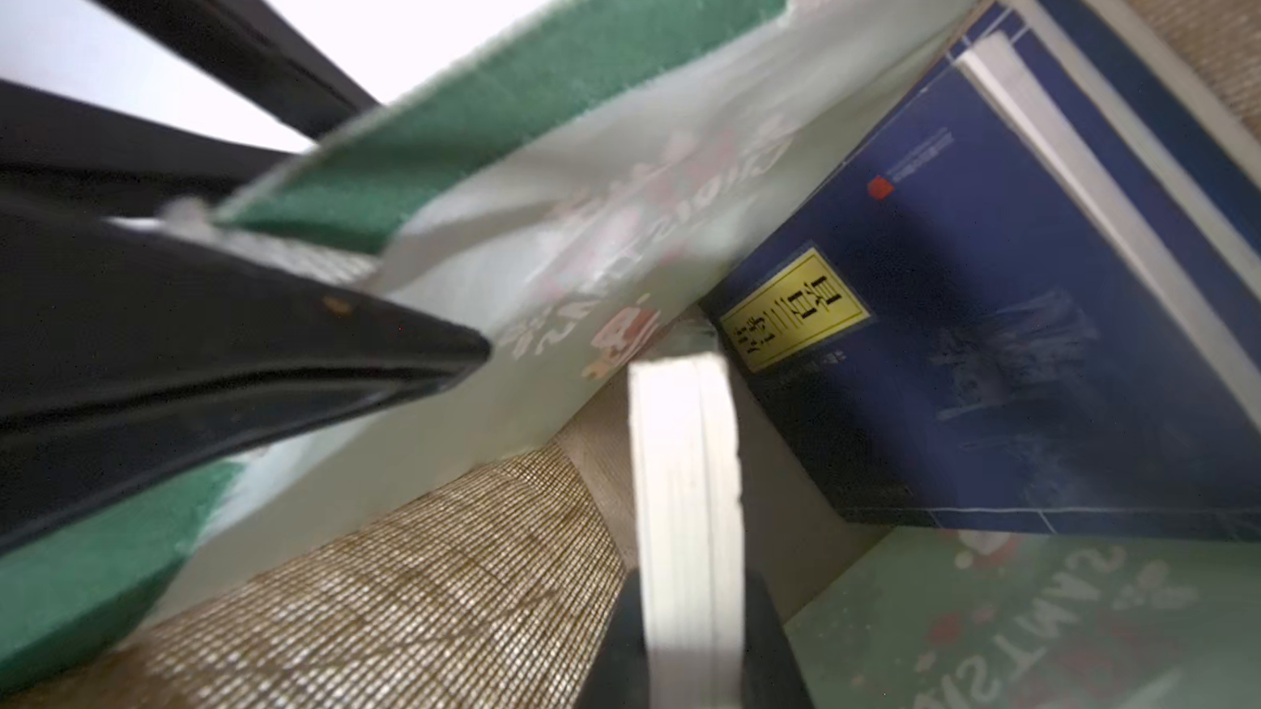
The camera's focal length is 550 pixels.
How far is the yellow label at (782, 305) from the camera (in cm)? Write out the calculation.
True span ~ 3.0 cm
Edge pixels: (766, 282), (811, 345)
Apparent span = sqrt((811 - 766)**2 + (345 - 282)**2) = 77 px
Depth = focal length * true span / apparent span = 550 * 3.0 / 77 = 21.4 cm
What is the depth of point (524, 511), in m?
0.204
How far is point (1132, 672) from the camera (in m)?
0.142
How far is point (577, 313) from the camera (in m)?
0.150
